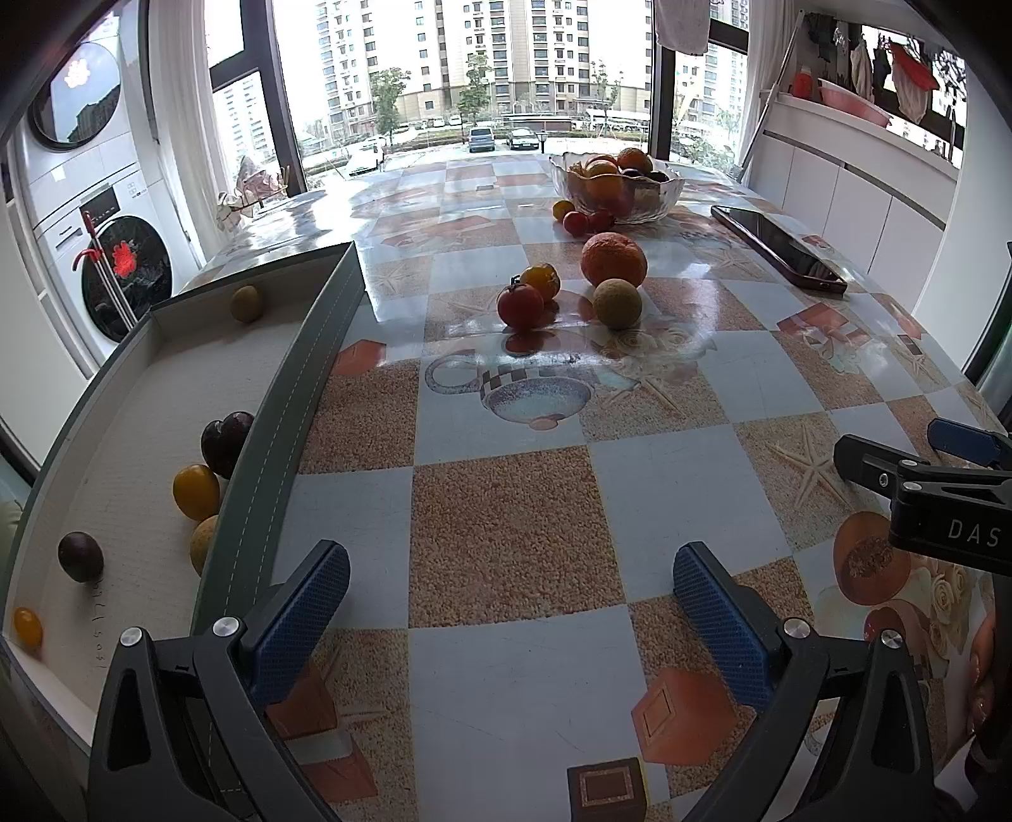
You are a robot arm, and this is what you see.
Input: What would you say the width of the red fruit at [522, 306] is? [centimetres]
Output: 2.3
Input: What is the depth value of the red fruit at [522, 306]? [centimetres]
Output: 18.2
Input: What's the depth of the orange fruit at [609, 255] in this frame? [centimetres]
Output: 19.2
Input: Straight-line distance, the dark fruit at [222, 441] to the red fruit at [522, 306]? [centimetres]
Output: 14.8
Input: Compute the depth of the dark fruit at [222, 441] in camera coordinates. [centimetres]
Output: 12.6
